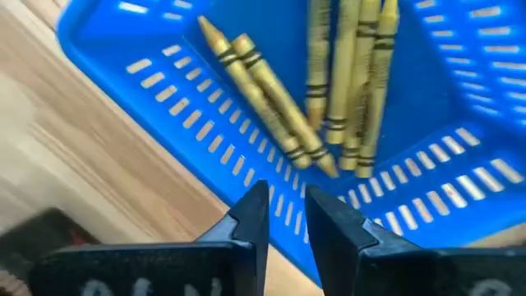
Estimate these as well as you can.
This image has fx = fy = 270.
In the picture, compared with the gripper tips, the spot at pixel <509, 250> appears lower.
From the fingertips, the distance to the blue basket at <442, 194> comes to 0.08 meters.
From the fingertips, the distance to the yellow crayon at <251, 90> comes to 0.06 meters.
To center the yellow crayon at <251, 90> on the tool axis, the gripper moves 0.02 meters to the left and 0.04 meters up.
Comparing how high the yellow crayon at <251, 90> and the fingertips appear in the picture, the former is higher.
